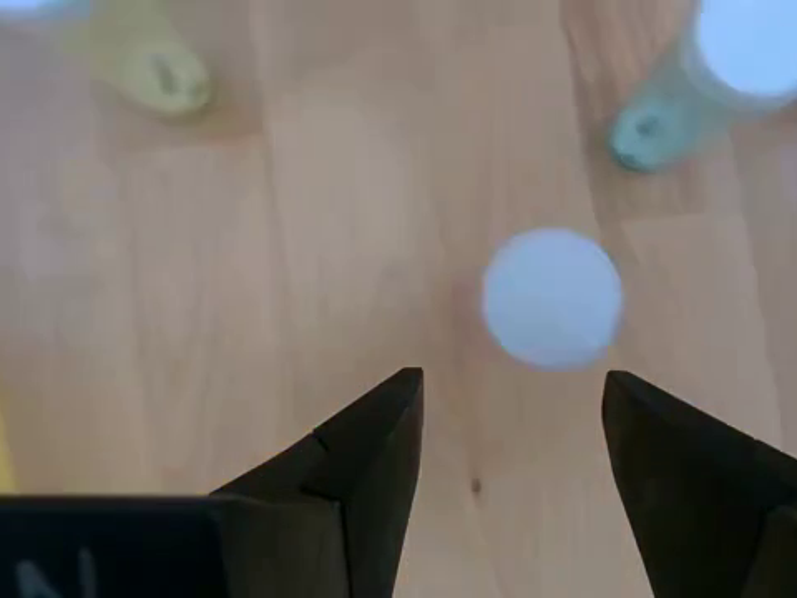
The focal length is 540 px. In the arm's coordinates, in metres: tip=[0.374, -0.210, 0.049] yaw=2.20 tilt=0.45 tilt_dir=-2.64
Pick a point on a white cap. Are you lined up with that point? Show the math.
White cap: pixel (757, 35)
Where the gripper would land: (490, 385)
Error right in the picture ≈ 0.046 m
Error up in the picture ≈ 0.072 m
Picture right, in the arm's axes = (cos(yaw), sin(yaw)) = (cos(2.20), sin(2.20)) = (-0.589, 0.808)
Picture up, in the arm's axes = (-sin(yaw), cos(yaw)) = (-0.808, -0.589)
Move = error right · picture right + error up · picture up = 0.046 · (-0.589, 0.808) + 0.072 · (-0.808, -0.589) = (-0.085, -0.005) m
Goal = tip + move = (0.374, -0.210) + (-0.085, -0.005) = (0.289, -0.215) m
Distance to move = √((-0.085)² + (-0.005)²) = 0.085 m
Lined up (within 0.02 m)? 0.085 ≥ 0.02, so no
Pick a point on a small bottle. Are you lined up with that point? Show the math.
Small bottle: pixel (736, 68)
Where the gripper would land: (490, 385)
Error right in the picture ≈ 0.041 m
Error up in the picture ≈ 0.065 m
Picture right, in the arm's axes = (cos(yaw), sin(yaw)) = (cos(2.20), sin(2.20)) = (-0.589, 0.808)
Picture up, in the arm's axes = (-sin(yaw), cos(yaw)) = (-0.808, -0.589)
Move = error right · picture right + error up · picture up = 0.041 · (-0.589, 0.808) + 0.065 · (-0.808, -0.589) = (-0.077, -0.005) m
Goal = tip + move = (0.374, -0.210) + (-0.077, -0.005) = (0.297, -0.215) m
Distance to move = √((-0.077)² + (-0.005)²) = 0.077 m
Lined up (within 0.02 m)? 0.077 ≥ 0.02, so no
